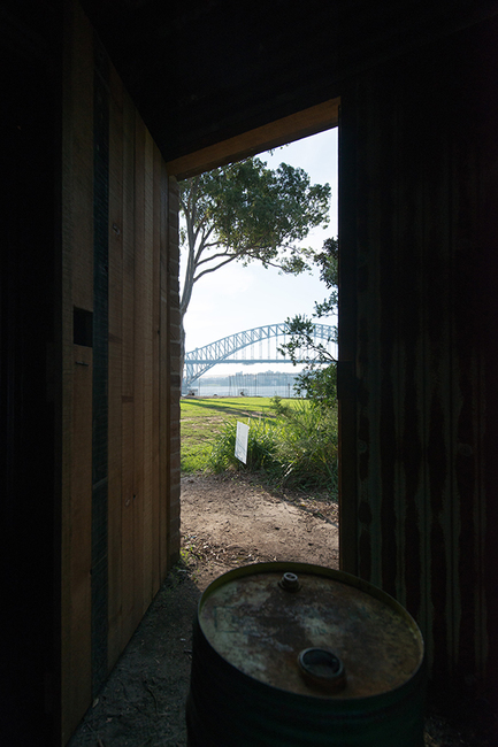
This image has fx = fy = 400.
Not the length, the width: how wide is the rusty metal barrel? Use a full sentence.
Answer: The width of the rusty metal barrel is 20.7 inches.
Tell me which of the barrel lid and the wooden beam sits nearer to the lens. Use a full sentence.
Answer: Between the barrel lid and the wooden beam, the one closer to the camera is the barrel lid.
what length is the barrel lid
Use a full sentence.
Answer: End to end, the barrel lid spans about 22.0 inches.
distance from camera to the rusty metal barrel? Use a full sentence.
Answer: The depth of the rusty metal barrel is 34.5 inches.
